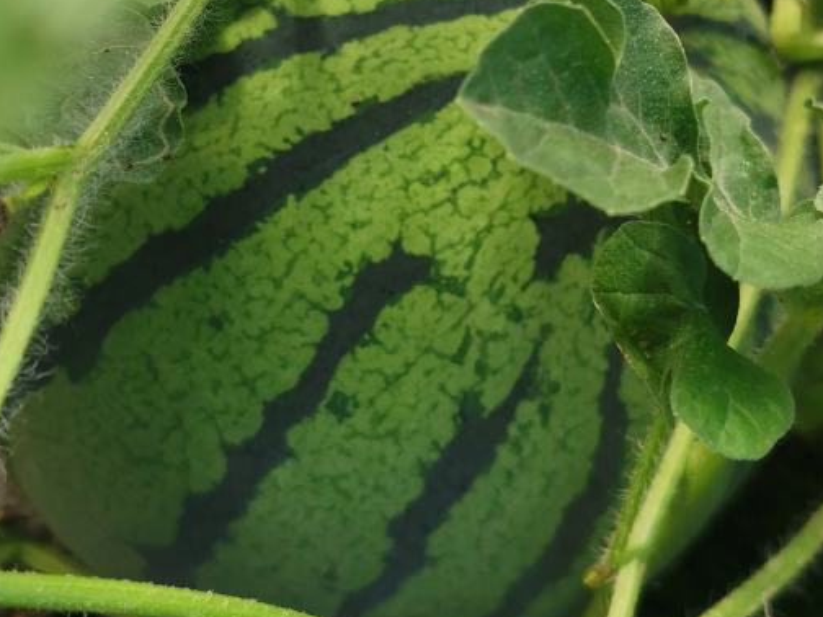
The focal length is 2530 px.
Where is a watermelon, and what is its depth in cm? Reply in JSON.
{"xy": [366, 270], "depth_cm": 65.6}
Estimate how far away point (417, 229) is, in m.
0.66
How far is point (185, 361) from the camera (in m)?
0.67
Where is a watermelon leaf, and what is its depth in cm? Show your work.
Pixel: (591, 93)
Edge pixels: (526, 8), (671, 199)
Size in pixels = √((671 − 526)² + (199 − 8)²) = 240 px
Actual size ≈ 5.2 cm
Distance from the camera = focal length × actual size ÷ size in pixels = 2530 × 5.2 ÷ 240 = 54.8 cm
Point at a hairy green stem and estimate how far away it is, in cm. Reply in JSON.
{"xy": [61, 230], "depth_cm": 55.6}
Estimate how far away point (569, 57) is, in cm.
55.2
